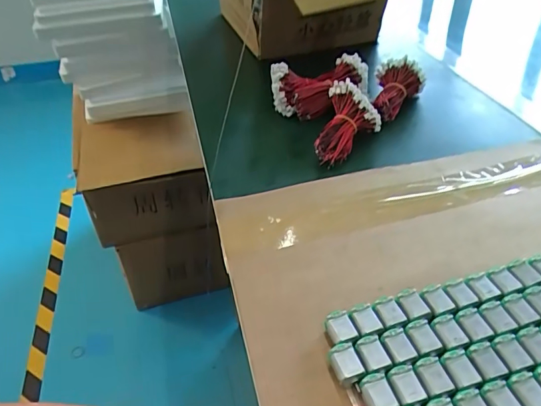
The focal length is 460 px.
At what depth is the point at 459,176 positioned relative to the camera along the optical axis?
0.485m

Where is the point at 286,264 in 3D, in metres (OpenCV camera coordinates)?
(0.014, 0.054, 0.408)

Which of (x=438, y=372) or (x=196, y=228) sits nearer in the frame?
(x=438, y=372)

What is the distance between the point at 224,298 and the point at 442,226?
96.1cm

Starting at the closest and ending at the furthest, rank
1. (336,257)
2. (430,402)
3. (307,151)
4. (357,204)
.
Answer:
(430,402) < (336,257) < (357,204) < (307,151)

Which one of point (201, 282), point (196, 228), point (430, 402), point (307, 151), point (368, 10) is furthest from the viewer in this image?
point (201, 282)

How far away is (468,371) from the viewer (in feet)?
0.989

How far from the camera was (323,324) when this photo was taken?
35.0cm

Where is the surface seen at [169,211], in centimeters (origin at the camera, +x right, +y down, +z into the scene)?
(-24.4, 2.0, 111.6)

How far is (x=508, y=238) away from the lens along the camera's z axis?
1.346 feet

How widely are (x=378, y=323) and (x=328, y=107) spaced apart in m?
0.319

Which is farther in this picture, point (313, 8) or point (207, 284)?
point (207, 284)

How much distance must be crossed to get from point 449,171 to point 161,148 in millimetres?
801

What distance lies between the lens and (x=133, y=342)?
1.321m

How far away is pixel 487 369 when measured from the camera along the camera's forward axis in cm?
30.3

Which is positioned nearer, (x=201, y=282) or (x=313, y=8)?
(x=313, y=8)

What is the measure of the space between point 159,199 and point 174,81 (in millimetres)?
281

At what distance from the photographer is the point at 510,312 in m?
0.335

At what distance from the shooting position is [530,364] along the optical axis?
0.303 metres

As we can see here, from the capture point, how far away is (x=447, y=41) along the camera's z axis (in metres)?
1.483

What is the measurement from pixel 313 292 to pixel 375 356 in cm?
8.1

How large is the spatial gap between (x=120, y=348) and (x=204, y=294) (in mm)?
291

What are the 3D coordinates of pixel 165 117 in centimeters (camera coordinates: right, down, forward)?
(-24.9, -20.1, 108.7)
